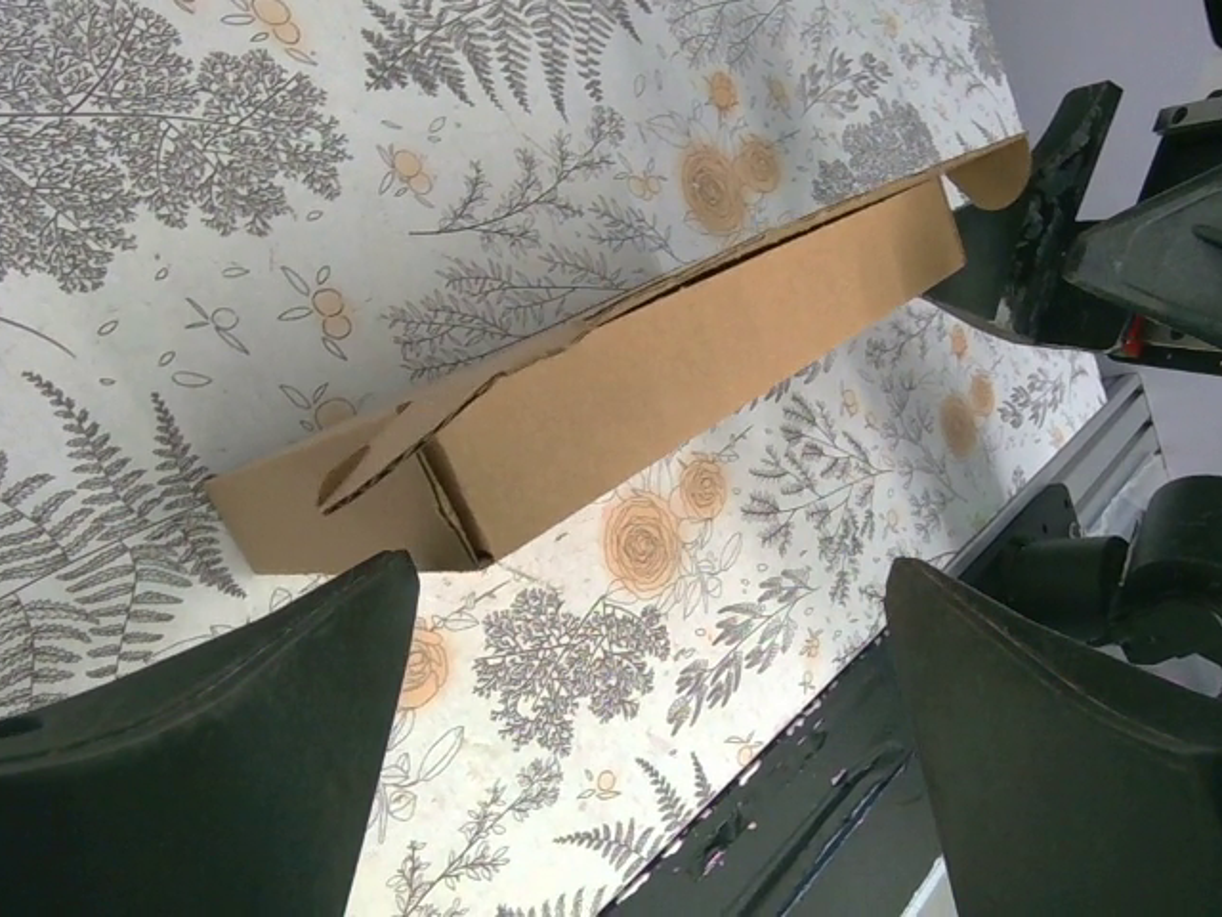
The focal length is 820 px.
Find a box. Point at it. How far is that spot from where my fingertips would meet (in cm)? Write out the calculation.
Where the fingertips would meet: pixel (654, 571), depth ≈ 14.9 cm
Box: pixel (440, 478), depth ≈ 13.6 cm
Ahead = object depth - fingertip depth = 13.6 - 14.9 = -1.3 cm
Right of the fingertips ≈ -3.5 cm
Down from the fingertips ≈ -1.7 cm
Straight-line distance = √(ahead² + right² + down²) = √((-1.3)² + (-3.5)² + (-1.7)²) = 4.1 cm
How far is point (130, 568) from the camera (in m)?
0.216
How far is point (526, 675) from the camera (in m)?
0.288
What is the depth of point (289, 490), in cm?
19.4
